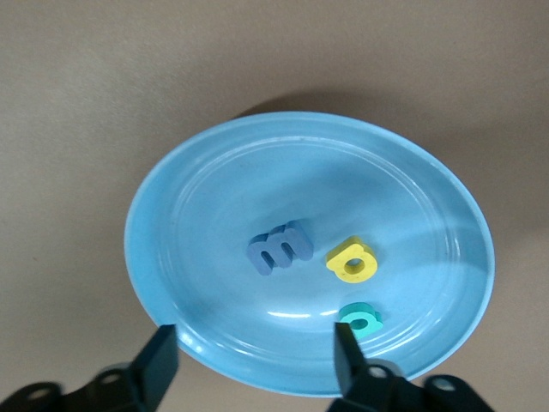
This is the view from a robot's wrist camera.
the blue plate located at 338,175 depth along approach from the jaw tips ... 0.8 cm
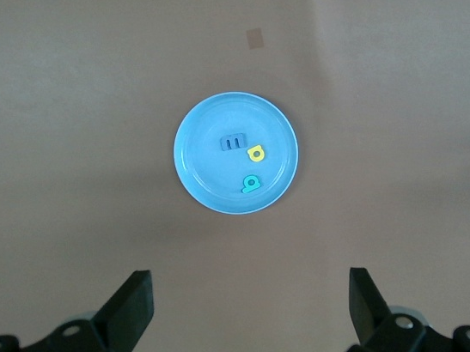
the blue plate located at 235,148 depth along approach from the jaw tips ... 38.9 cm
